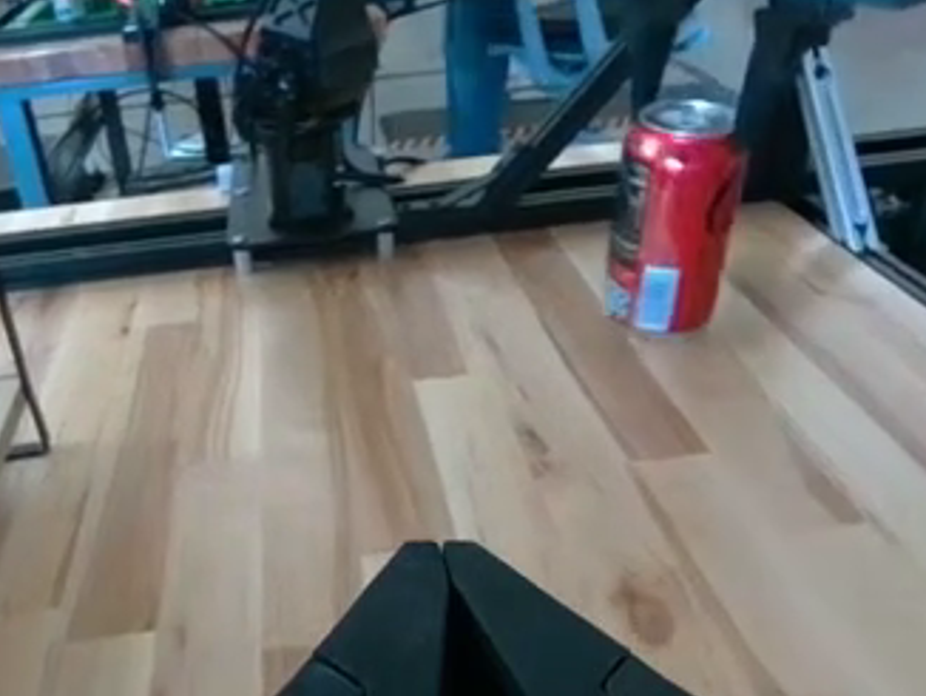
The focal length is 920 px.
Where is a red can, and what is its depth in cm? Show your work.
Position in the image: (680, 160)
Edge pixels: (657, 330), (693, 100)
Span in the image = √((693 − 657)² + (330 − 100)²) = 233 px
Actual span ≈ 13.0 cm
Distance from the camera = focal length × actual span ÷ span in the image = 920 × 13.0 ÷ 233 = 51.3 cm
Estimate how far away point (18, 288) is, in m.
0.69
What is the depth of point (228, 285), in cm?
66.8
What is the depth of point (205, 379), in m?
0.56
